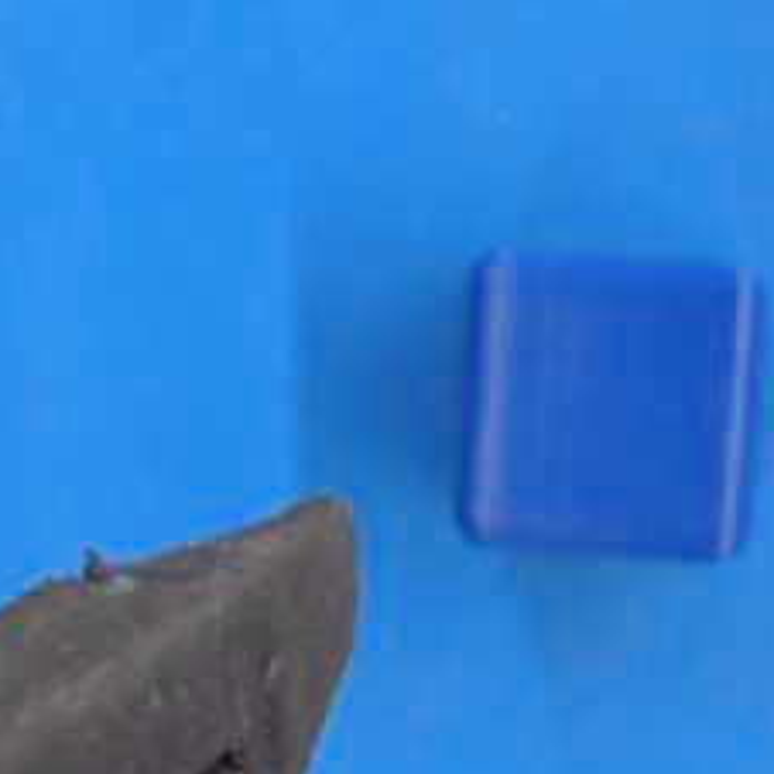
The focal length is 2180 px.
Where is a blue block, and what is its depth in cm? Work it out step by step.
Location: (607, 402)
Opposite edges: (602, 553), (614, 259)
Size in the image = sqrt((614 - 602)^2 + (553 - 259)^2) = 294 px
True size ≈ 4.1 cm
Distance = focal length * true size / size in the image = 2180 * 4.1 / 294 = 30.4 cm
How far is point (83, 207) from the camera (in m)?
0.337
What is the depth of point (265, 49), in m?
0.337
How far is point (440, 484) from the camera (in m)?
0.341
